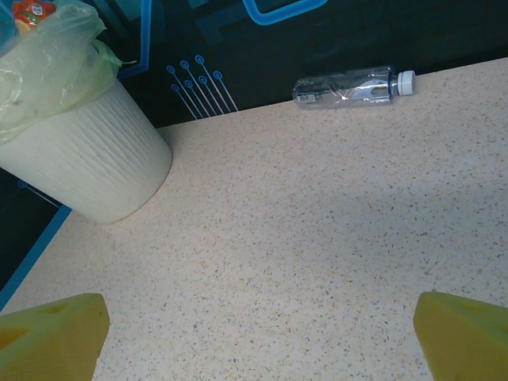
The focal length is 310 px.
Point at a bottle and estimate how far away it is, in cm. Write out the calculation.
Location: (373, 86)
Opposite edges: (292, 94), (413, 82)
Size in the image = sqrt((413 - 292)^2 + (94 - 82)^2) = 122 px
True size ≈ 18.0 cm
Distance from the camera = focal length * true size / size in the image = 310 * 18.0 / 122 = 45.7 cm
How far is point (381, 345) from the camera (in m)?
0.283
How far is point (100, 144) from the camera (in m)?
0.491
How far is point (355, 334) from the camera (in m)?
0.297
